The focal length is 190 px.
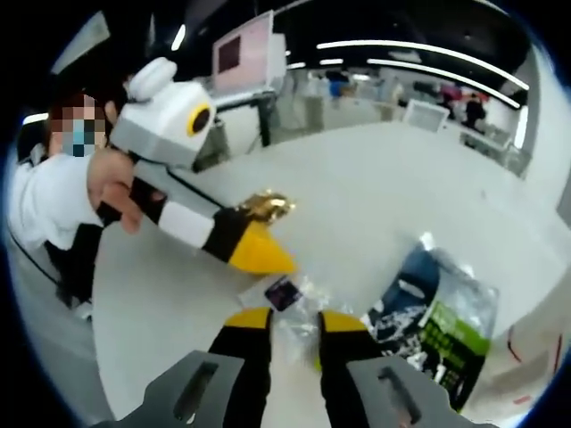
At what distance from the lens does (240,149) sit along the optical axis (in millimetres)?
1507

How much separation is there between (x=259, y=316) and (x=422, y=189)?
0.930ft

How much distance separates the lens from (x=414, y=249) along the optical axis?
15.7 centimetres

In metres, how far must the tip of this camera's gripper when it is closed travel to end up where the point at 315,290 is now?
0.010

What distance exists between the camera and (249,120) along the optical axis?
4.735ft

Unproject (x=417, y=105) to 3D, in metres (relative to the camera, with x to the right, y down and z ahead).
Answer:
(0.945, -0.916, 1.050)

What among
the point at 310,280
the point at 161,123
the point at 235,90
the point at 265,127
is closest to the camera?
the point at 161,123

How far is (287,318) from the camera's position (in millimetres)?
119

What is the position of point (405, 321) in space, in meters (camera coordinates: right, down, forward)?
(0.075, 0.069, 0.104)

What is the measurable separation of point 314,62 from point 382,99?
215.5 cm

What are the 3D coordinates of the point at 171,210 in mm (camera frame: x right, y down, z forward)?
(-69, -6, 88)

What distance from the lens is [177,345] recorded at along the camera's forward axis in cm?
9.7

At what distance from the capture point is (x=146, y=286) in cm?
13.6

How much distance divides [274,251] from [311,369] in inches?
3.22

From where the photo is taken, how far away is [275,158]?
352 millimetres

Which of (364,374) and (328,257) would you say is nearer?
(364,374)

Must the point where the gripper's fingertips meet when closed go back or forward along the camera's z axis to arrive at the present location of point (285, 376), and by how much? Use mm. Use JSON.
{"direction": "back", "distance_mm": 41}

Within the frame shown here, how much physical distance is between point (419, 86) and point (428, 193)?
3.587 metres

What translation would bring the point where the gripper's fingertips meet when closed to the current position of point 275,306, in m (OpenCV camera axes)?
(-0.027, 0.005, -0.001)

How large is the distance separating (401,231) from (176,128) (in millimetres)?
220

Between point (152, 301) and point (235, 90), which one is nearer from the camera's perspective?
point (152, 301)

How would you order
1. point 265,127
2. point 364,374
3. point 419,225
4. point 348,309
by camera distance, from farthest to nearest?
point 265,127
point 419,225
point 348,309
point 364,374

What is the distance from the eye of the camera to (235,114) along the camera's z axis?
1348 millimetres

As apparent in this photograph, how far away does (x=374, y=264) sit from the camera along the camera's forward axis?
0.492 feet

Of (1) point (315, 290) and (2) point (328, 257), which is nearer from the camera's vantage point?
(1) point (315, 290)

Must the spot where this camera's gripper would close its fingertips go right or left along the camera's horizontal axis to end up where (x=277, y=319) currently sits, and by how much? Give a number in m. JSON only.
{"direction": "left", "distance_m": 0.025}

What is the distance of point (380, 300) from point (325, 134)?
1.569 feet
